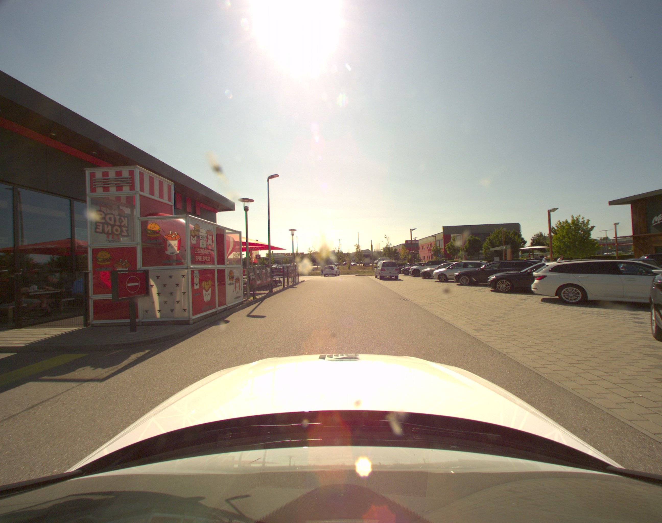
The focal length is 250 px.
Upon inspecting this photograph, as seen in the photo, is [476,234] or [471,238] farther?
[476,234]

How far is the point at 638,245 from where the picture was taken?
113 feet

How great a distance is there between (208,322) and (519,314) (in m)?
8.46

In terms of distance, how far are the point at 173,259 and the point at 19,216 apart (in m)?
5.77

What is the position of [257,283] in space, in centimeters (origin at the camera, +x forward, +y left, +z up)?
(1020, 322, -95)

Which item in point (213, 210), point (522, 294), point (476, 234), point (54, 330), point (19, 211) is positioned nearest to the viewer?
point (54, 330)

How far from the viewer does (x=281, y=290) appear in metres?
13.4

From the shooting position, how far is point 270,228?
1277 centimetres

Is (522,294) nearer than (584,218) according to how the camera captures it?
Yes

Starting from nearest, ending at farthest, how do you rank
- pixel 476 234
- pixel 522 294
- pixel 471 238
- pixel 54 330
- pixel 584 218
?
pixel 54 330 < pixel 522 294 < pixel 584 218 < pixel 471 238 < pixel 476 234

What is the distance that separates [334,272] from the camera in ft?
108

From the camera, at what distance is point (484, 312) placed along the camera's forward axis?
726 centimetres

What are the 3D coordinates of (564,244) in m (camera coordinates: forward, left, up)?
(21.79, -20.10, 1.40)

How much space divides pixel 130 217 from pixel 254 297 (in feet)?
15.3

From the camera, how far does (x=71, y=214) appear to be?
9.51 m

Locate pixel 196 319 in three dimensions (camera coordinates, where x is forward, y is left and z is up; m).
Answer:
(6.12, 3.43, -1.46)

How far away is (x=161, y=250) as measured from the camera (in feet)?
21.8

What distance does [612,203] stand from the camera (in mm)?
35928

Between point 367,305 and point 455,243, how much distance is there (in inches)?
2738

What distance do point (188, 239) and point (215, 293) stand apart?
5.42 ft

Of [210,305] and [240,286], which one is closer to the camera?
[210,305]

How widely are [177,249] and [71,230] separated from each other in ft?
23.7

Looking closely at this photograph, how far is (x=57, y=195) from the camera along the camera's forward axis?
9058 mm
